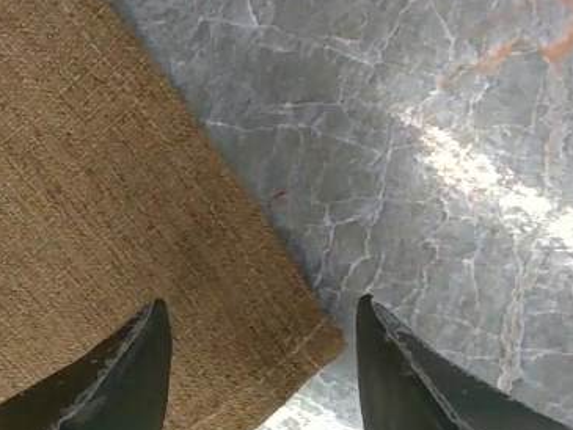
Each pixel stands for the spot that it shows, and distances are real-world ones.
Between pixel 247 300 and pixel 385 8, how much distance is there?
7.2cm

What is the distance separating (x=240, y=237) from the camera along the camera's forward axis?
0.157 metres

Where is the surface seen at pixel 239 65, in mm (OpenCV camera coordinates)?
(-10, -33, 151)

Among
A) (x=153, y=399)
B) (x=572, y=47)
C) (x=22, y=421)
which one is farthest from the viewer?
(x=572, y=47)

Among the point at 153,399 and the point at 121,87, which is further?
the point at 121,87

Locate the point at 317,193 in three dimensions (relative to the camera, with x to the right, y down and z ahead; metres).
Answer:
(0.007, -0.005, 0.156)

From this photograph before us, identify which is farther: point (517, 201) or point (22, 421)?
point (517, 201)

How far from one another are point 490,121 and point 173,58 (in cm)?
7.1

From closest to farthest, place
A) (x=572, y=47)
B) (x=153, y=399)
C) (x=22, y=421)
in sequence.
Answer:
(x=22, y=421)
(x=153, y=399)
(x=572, y=47)

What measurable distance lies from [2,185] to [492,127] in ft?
0.370

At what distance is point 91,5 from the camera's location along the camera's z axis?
14.7cm

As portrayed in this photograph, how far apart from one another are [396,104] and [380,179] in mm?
17

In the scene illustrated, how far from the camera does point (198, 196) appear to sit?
156mm

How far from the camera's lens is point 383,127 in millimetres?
152

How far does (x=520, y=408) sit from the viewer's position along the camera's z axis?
89mm

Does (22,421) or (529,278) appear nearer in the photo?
(22,421)

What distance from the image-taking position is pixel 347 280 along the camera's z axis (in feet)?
0.523

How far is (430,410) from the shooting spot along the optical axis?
8.7 cm

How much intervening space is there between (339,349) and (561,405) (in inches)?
2.19

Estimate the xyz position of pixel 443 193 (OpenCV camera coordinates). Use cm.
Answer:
(3.5, -0.5, 15.5)

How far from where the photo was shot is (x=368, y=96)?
15.1cm

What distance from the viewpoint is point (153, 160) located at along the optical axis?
154 mm

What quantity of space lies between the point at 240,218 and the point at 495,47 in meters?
0.067
